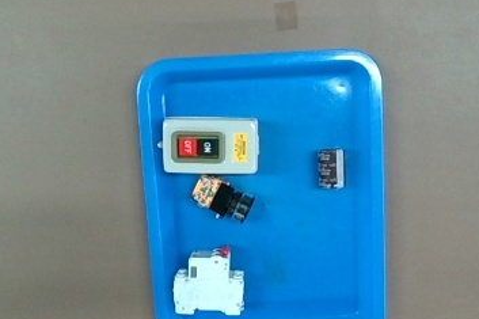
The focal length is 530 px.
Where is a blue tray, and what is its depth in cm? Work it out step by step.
Location: (308, 249)
Opposite edges: (147, 207), (382, 195)
Span in pixels = sqrt((382 - 147)^2 + (207 - 195)^2) = 235 px
Physical span: about 26.2 cm
Depth = focal length * physical span / span in pixels = 530 * 26.2 / 235 = 59.1 cm
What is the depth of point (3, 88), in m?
0.593
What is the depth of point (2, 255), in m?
0.626
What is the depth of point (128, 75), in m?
0.590
